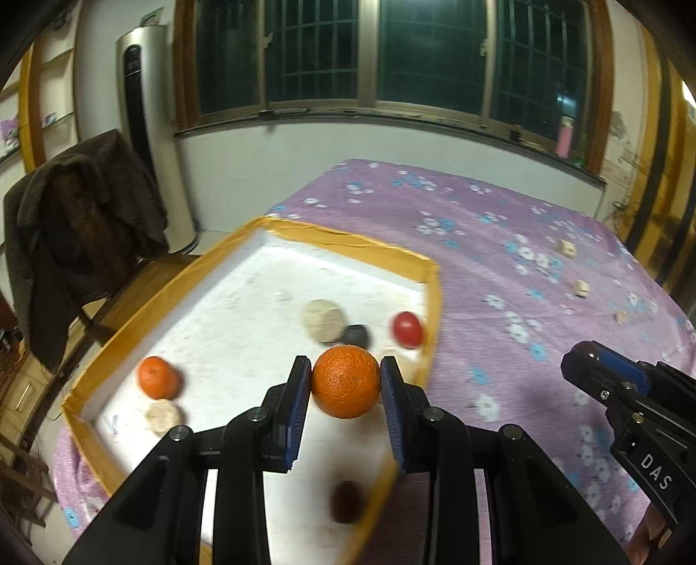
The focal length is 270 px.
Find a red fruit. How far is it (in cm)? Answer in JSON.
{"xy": [408, 329], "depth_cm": 21.1}
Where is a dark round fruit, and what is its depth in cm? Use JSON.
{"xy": [357, 336], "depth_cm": 21.0}
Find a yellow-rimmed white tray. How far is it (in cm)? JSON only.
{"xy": [348, 238], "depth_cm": 28.4}
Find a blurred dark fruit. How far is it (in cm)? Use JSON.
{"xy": [347, 500], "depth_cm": 12.9}
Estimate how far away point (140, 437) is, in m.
0.135
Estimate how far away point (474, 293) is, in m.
0.279
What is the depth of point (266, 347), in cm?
21.3
